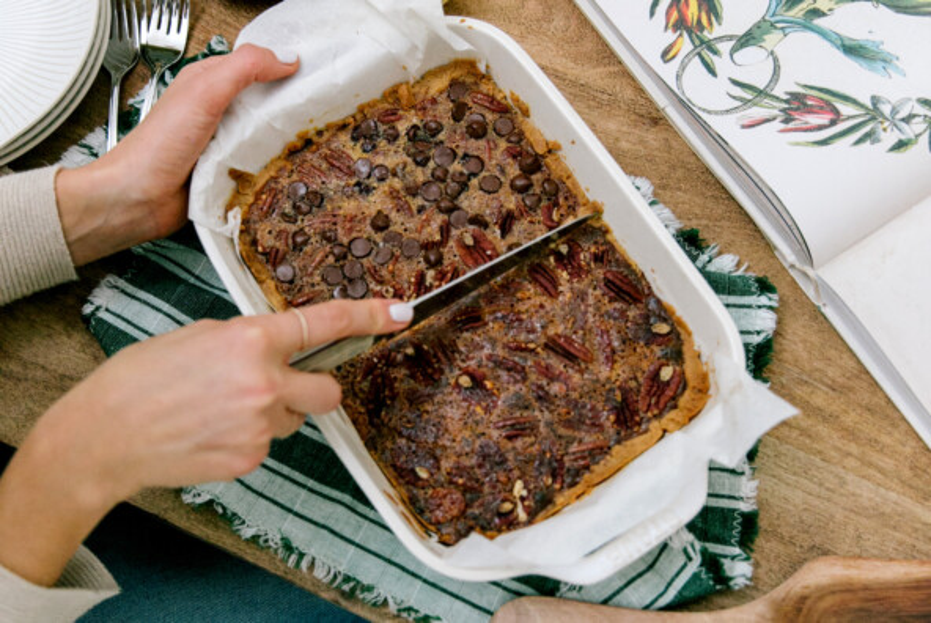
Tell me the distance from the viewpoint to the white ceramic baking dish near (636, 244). I'd say 58.1 cm.
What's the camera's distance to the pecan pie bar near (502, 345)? That's 58.6 cm.
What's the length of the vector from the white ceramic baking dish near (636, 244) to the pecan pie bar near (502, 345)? Roughly 10.1 cm in a straight line.
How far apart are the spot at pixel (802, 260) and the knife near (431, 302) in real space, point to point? Just about 24.4 cm.
